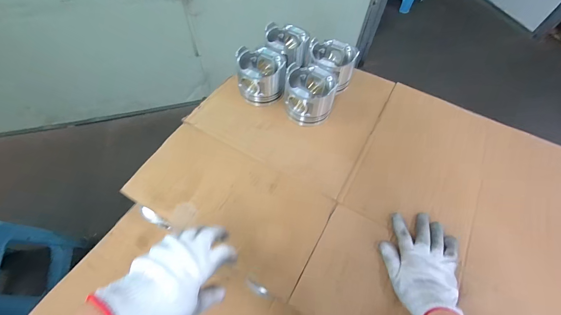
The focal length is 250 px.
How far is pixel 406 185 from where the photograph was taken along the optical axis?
19.57 inches

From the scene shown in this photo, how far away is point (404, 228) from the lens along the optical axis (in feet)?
1.43

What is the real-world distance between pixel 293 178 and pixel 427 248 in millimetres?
263

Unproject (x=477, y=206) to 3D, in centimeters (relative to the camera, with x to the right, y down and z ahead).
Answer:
(38.0, 9.5, 47.7)

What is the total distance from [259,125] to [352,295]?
382 millimetres

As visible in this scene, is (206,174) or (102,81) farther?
(102,81)

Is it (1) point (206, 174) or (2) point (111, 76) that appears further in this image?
(2) point (111, 76)

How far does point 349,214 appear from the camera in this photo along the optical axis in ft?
1.54

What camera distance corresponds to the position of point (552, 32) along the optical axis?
5.659 ft

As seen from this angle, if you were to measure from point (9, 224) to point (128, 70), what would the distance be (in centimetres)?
94.8

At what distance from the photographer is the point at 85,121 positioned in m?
1.48

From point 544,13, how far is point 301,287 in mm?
2543

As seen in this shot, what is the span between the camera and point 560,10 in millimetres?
1644

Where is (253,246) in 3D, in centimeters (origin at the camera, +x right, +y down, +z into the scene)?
(-4.9, 16.2, 45.2)

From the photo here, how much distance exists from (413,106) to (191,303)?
1.981ft

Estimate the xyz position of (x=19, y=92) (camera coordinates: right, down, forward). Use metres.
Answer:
(-1.386, -0.348, 1.316)

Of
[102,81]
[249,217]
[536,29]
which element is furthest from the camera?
[536,29]

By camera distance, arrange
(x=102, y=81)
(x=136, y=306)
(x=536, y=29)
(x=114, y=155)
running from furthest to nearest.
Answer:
(x=536, y=29)
(x=114, y=155)
(x=102, y=81)
(x=136, y=306)

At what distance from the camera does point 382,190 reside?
0.49 metres

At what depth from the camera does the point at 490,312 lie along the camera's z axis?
0.39 metres

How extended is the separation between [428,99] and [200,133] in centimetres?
55.7

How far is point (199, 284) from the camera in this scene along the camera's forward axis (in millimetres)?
271
